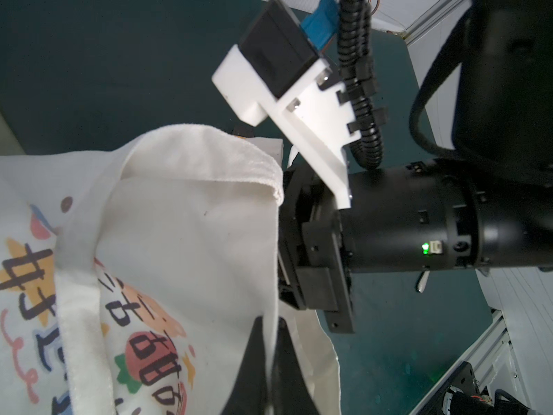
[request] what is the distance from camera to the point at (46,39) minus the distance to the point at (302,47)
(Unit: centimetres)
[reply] 14.5 centimetres
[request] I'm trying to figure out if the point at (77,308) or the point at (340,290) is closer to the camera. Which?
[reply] the point at (340,290)
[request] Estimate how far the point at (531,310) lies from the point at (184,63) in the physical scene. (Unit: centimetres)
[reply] 87.2 centimetres
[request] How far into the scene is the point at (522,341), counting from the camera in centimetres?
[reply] 59.1 centimetres
